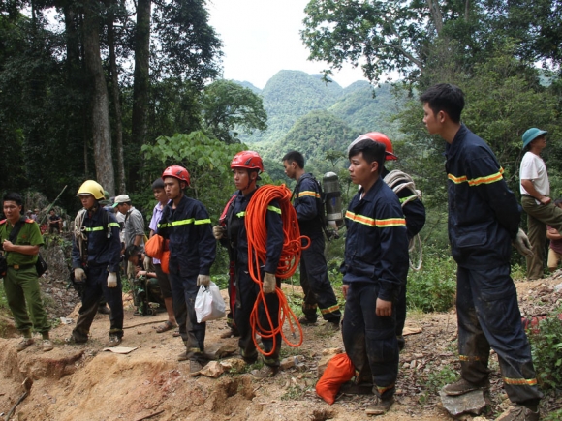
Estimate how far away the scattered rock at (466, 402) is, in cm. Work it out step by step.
Endpoints: (441, 403), (487, 403)
Real span ≈ 29.6 cm
Span in the image = 487 − 441 = 46 px
Focal length ≈ 470 px
Distance = focal length × real span ÷ span in the image = 470 × 29.6 ÷ 46 = 302.4 cm
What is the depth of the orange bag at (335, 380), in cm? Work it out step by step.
Endpoints: (348, 357), (319, 397)
Real span ≈ 36.9 cm
Span in the image = √((348 − 319)² + (397 − 357)²) = 49 px
Distance = focal length × real span ÷ span in the image = 470 × 36.9 ÷ 49 = 353.9 cm
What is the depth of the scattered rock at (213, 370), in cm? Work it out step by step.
Endpoints: (200, 370), (224, 370)
Real span ≈ 21.8 cm
Span in the image = 224 − 200 = 24 px
Distance = focal length × real span ÷ span in the image = 470 × 21.8 ÷ 24 = 426.9 cm
